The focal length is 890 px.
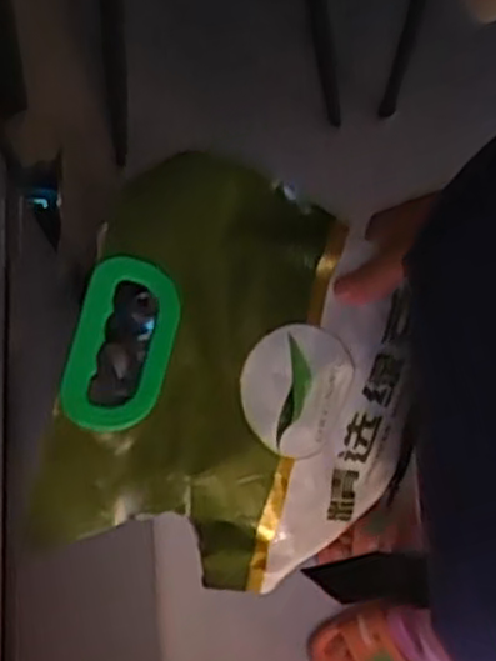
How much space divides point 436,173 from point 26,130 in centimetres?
68.4

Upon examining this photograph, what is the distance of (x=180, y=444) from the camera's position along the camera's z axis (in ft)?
1.72

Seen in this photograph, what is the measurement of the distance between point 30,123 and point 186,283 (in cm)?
95.3

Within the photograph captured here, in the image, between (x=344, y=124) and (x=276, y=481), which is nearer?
(x=276, y=481)

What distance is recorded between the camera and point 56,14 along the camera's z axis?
4.130 ft

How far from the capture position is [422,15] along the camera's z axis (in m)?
1.35

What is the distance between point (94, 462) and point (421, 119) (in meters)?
1.12

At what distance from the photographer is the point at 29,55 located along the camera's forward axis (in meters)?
1.30

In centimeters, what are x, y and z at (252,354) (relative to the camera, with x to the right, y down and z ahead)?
(0.3, 1.4, 54.0)

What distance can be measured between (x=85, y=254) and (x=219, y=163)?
882mm

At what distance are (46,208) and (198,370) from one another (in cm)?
57.3

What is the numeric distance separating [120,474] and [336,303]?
16.8 centimetres

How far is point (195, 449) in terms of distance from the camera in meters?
0.53

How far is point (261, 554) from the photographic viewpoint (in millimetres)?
544

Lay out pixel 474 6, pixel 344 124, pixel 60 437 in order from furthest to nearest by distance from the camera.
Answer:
pixel 344 124 → pixel 474 6 → pixel 60 437

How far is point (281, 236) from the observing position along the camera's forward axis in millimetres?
555

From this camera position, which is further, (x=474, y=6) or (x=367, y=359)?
(x=474, y=6)

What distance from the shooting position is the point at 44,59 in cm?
131.5

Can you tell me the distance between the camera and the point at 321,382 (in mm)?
557

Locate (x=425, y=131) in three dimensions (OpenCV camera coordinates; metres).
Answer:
(0.304, -0.340, 1.499)

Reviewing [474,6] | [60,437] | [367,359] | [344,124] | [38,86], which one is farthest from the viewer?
[344,124]

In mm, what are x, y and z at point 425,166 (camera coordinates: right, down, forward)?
(311, -287, 1536)

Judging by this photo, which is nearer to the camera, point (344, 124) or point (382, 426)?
point (382, 426)
